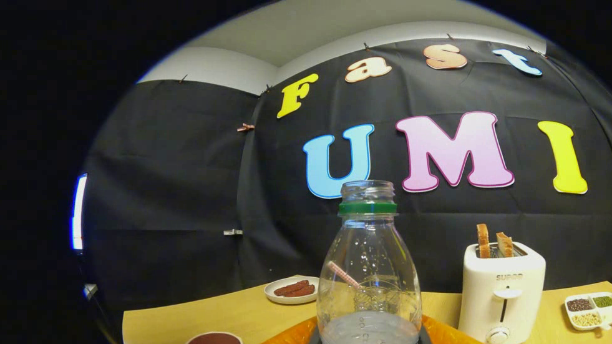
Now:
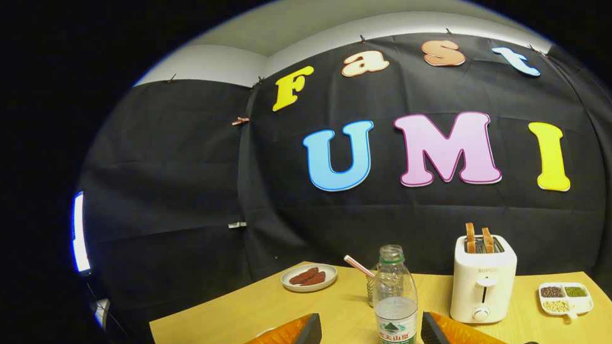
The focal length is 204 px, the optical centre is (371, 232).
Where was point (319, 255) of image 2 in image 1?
[314, 268]
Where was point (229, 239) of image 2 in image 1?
[224, 247]
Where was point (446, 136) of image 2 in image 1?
[451, 137]
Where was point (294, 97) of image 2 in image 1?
[298, 104]
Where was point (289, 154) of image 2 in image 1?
[289, 160]
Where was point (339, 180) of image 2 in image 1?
[336, 187]
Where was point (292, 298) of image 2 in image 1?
[273, 309]
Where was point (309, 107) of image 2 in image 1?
[311, 113]
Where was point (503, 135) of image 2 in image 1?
[512, 134]
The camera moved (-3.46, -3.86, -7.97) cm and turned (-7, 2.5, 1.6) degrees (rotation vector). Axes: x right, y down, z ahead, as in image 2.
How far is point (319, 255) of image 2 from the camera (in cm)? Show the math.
Same point in image 1: (314, 268)
Lens distortion: too large to triangulate
Depth: about 88.7 cm
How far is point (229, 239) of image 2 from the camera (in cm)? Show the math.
Same point in image 1: (224, 247)
Lens distortion: too large to triangulate
Depth: about 89.6 cm
